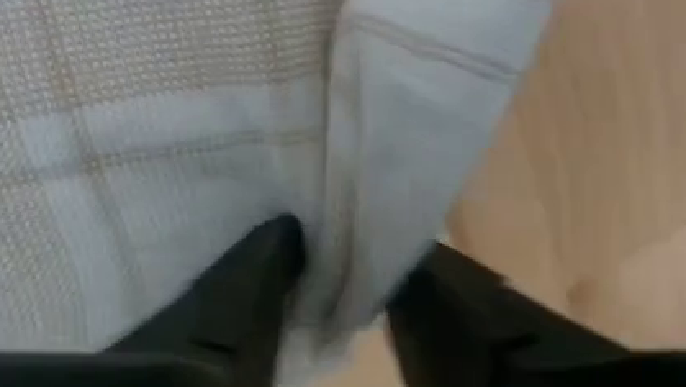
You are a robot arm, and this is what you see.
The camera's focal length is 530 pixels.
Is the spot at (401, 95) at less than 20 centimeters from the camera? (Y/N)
Y
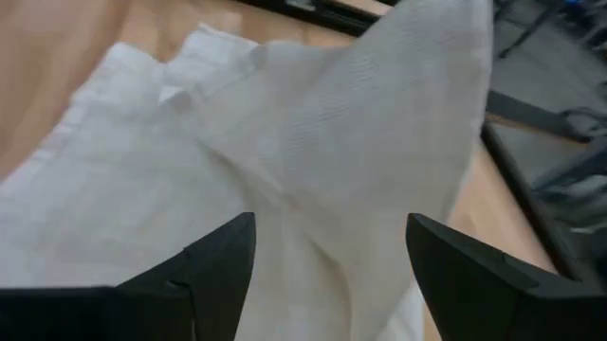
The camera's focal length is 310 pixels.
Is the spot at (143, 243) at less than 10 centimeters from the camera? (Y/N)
N
